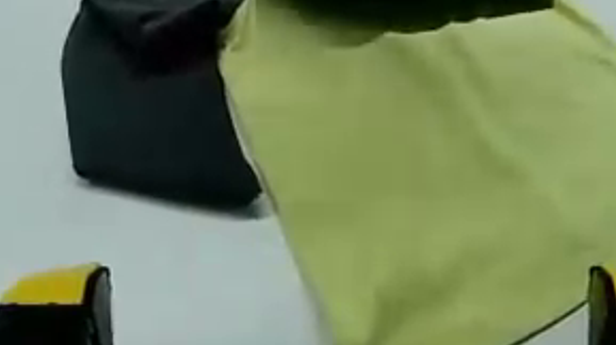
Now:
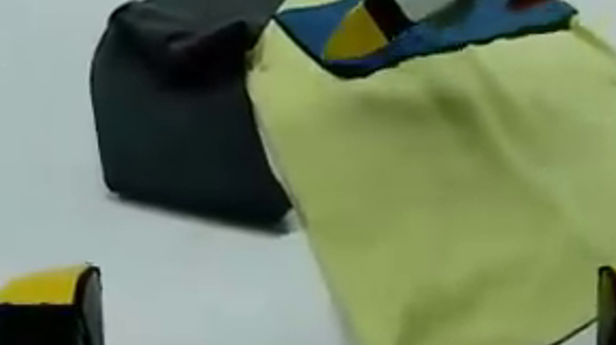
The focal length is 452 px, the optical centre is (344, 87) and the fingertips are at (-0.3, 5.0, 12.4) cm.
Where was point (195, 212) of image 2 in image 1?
[165, 196]
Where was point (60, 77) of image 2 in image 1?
[34, 65]
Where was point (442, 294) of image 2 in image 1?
[419, 279]
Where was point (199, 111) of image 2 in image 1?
[170, 93]
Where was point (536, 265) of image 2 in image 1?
[516, 249]
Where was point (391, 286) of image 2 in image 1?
[365, 270]
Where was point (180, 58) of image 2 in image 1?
[152, 38]
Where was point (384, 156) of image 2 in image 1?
[359, 137]
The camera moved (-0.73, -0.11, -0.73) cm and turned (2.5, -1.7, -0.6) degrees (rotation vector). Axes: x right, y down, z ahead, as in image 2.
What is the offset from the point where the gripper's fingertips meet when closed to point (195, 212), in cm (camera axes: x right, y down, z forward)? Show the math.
In image 1: (165, 196)
Lens distortion: too large to triangulate
Estimated depth ≈ 21.9 cm
Right of the camera ≈ -7.7 cm
Down from the camera ≈ 6.5 cm
From the fingertips = (right, down, depth) - fingertips = (-7.7, 6.5, 21.9) - (-0.3, 5.0, 12.4) = (-7.4, 1.5, 9.5) cm
Between the fingers? no
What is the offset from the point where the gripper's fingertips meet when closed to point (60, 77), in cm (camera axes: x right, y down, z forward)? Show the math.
In image 1: (34, 65)
Lens distortion: too large to triangulate
Estimated depth ≈ 28.4 cm
Right of the camera ≈ -20.8 cm
Down from the camera ≈ -0.7 cm
From the fingertips = (right, down, depth) - fingertips = (-20.8, -0.7, 28.4) - (-0.3, 5.0, 12.4) = (-20.5, -5.7, 16.0) cm
Between the fingers? no
